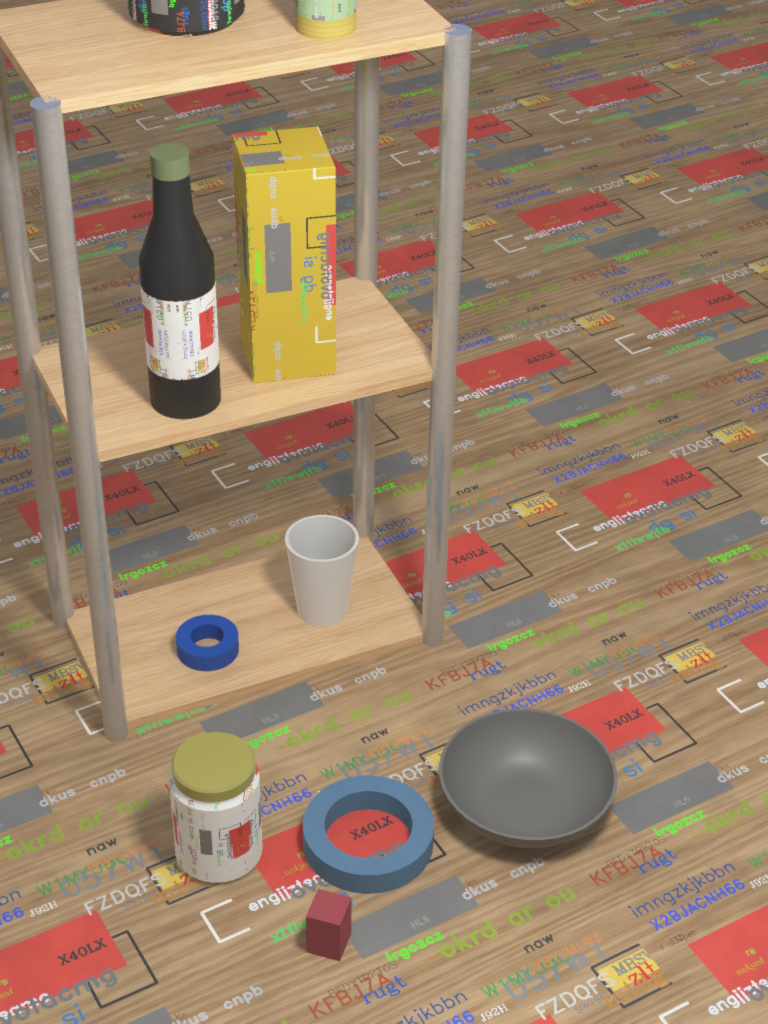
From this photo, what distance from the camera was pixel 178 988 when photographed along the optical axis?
1445 mm

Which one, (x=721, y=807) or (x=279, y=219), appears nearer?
(x=279, y=219)

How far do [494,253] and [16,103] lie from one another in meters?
0.81

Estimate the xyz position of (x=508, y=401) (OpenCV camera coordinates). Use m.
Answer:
(0.144, -0.128, 2.090)

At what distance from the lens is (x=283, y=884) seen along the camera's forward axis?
1.53 metres

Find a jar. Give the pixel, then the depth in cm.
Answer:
(216, 807), 146.7 cm

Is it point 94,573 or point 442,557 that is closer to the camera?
point 94,573

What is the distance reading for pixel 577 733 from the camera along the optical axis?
1.62m

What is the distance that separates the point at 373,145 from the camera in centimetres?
159.7

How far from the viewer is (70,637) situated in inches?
69.52

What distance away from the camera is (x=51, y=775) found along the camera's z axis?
5.324 ft

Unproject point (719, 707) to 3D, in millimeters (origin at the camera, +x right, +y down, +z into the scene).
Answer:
(317, 185, 1702)

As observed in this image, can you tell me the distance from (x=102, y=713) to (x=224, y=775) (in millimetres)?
215

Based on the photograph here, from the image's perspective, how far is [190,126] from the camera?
2622mm

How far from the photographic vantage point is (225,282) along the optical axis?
228.6cm

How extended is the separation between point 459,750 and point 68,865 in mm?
356

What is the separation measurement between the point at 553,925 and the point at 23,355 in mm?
667

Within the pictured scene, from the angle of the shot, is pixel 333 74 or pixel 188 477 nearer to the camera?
pixel 188 477
